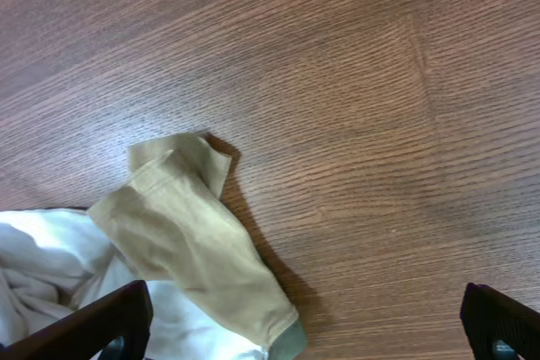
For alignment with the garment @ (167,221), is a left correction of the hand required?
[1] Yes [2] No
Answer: [1] Yes
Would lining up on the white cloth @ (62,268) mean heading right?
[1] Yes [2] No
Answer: [2] No
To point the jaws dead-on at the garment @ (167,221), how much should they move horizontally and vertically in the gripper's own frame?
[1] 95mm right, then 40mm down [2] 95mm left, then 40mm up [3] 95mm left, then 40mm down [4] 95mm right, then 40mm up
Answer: [3] 95mm left, then 40mm down
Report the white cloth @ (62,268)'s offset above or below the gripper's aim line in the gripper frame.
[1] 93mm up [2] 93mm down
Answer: [2] 93mm down
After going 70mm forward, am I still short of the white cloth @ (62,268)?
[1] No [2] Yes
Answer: [2] Yes
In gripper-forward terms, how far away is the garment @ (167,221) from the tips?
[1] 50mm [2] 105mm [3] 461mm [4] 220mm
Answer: [2] 105mm
